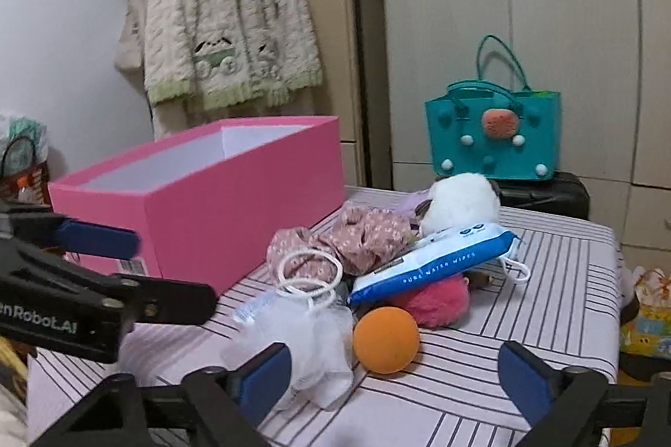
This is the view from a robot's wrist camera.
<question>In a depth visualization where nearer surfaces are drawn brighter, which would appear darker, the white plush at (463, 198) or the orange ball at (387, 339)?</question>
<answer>the white plush</answer>
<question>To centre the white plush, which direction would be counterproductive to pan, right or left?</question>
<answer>left</answer>
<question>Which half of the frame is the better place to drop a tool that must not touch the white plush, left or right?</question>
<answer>left</answer>
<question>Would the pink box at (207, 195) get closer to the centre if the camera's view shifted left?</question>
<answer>yes</answer>
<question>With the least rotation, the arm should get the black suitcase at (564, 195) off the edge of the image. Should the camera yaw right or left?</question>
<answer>left</answer>
